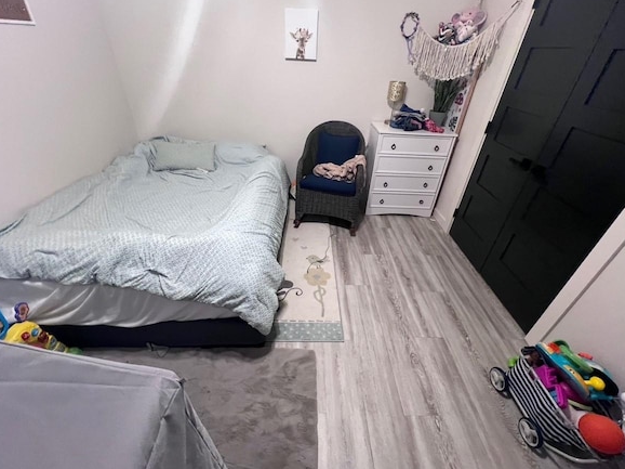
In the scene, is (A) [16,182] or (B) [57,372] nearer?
(B) [57,372]

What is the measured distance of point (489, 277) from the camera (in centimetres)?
206

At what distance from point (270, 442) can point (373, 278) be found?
1228 mm

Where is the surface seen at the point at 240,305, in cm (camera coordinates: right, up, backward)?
(-34, -34, -134)

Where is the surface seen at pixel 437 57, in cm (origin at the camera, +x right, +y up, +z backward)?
(105, 148, -236)

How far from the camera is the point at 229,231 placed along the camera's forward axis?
1448mm

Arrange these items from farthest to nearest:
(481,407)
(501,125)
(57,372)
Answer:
1. (501,125)
2. (481,407)
3. (57,372)

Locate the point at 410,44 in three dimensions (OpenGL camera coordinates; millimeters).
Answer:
(853, 1645, -2452)

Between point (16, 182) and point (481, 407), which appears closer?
point (481, 407)

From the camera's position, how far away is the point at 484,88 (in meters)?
2.22

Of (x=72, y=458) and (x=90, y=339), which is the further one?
(x=90, y=339)

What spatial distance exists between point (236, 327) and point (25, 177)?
62.0 inches

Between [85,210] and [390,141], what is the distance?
2.31 metres

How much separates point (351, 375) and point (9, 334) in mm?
1544

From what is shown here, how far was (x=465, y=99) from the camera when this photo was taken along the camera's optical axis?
2.41m

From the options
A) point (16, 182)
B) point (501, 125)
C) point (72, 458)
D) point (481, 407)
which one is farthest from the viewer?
point (501, 125)

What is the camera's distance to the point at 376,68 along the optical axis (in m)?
2.56

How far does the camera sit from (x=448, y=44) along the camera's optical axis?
230 centimetres

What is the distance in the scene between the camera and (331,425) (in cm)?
126

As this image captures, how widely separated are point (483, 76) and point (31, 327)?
326 cm

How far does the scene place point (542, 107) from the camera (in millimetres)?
1683

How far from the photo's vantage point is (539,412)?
1.20m

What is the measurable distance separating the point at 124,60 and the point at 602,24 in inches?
131
